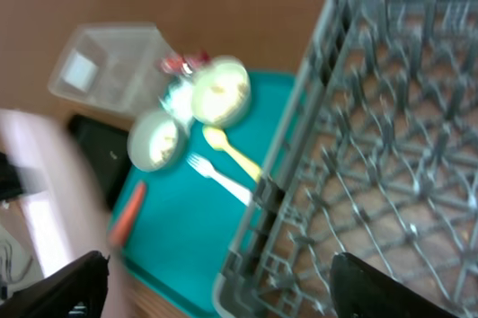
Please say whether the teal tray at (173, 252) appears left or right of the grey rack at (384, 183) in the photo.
left

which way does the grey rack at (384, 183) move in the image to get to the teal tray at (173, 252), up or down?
down

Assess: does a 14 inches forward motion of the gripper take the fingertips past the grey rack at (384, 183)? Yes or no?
yes

